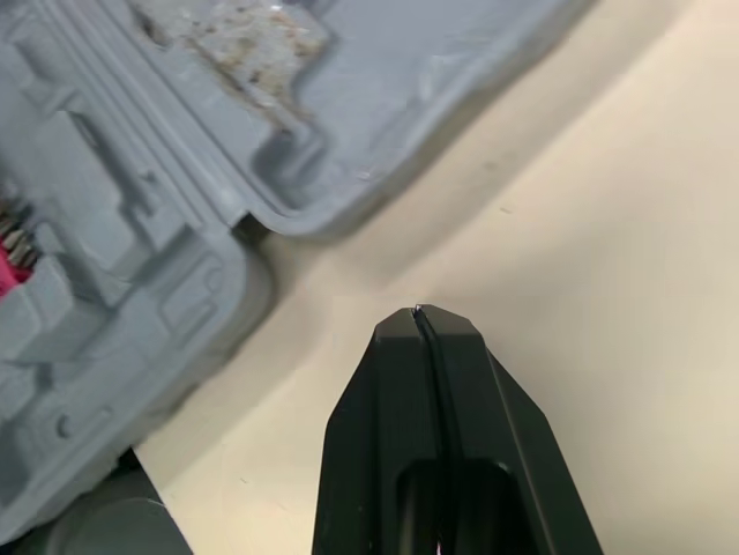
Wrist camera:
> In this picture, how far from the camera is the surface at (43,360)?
approximately 14.3 centimetres
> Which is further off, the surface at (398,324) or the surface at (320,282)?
the surface at (320,282)
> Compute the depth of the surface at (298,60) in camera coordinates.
approximately 13.7 centimetres
